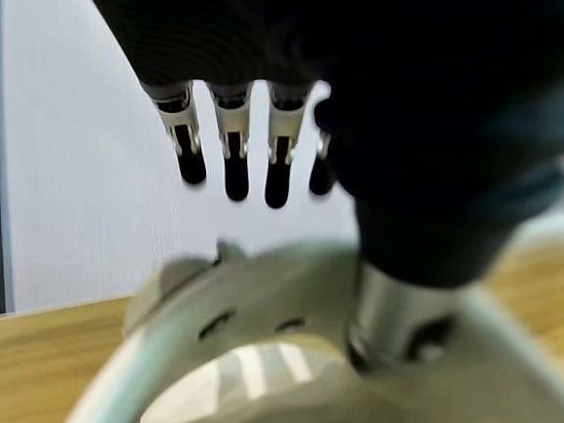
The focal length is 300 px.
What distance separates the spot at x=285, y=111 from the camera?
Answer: I'd say 129 mm.
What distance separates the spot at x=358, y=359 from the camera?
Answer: I'd say 86 mm.
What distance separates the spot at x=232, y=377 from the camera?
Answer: I'd say 148 mm.
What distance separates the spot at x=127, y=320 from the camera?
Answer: I'd say 144 mm.
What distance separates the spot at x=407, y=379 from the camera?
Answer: I'd say 108 mm.
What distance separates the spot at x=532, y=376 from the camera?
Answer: I'd say 94 mm.
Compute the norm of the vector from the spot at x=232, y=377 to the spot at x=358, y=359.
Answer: I get 88 mm.
